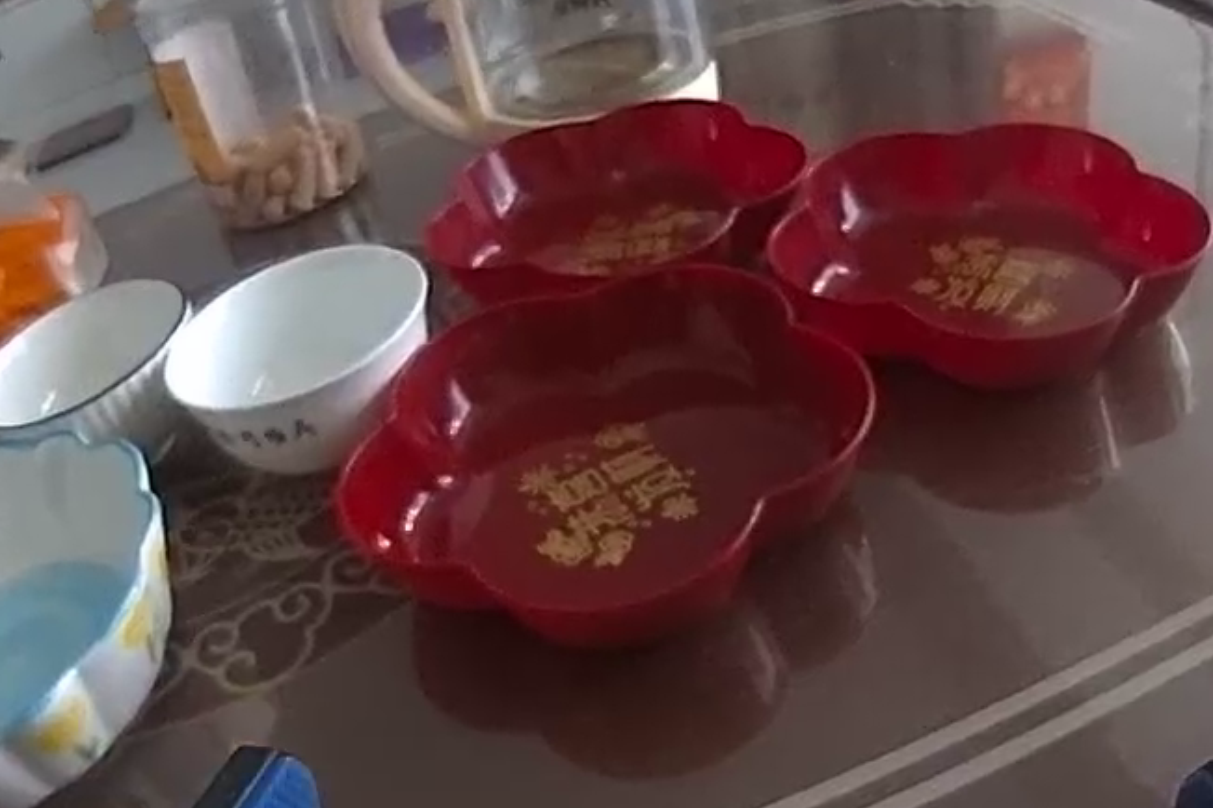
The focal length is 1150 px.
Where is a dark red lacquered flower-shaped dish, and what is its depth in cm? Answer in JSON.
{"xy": [650, 183], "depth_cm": 59.2}
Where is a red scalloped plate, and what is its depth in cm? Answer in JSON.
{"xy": [586, 460], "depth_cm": 42.6}
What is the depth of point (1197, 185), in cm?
54.2
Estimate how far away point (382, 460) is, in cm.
39.9
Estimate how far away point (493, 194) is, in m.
0.57
